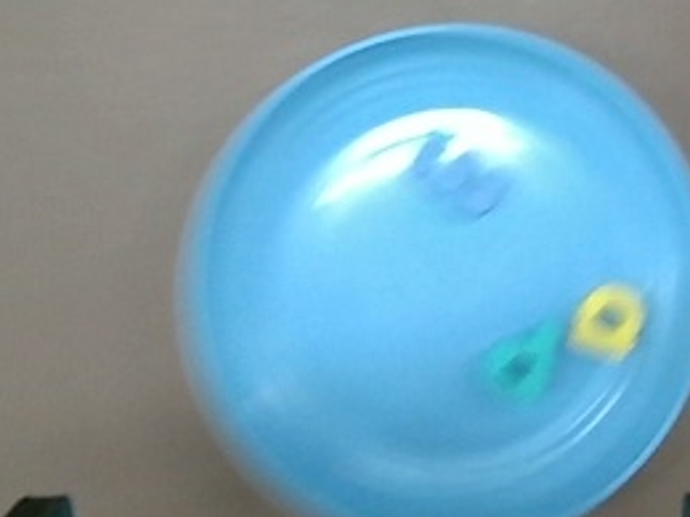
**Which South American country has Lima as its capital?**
Peru

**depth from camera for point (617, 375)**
16.0 inches.

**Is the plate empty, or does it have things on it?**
It has things on it

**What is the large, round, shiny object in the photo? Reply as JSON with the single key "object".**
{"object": "plate"}

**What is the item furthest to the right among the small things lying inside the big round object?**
It is a small yellow piece with a hole in it.

